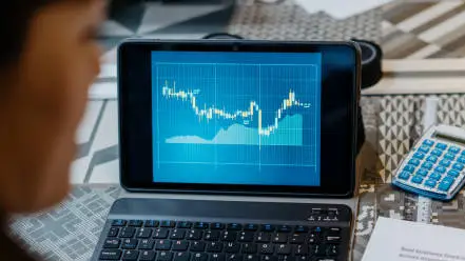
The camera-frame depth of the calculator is 1.31 m.
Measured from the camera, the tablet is 1.27 m away.
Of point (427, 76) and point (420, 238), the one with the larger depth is point (427, 76).
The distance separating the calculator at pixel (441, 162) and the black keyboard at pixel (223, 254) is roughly 0.26 m.
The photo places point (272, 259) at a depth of 1.20 m.
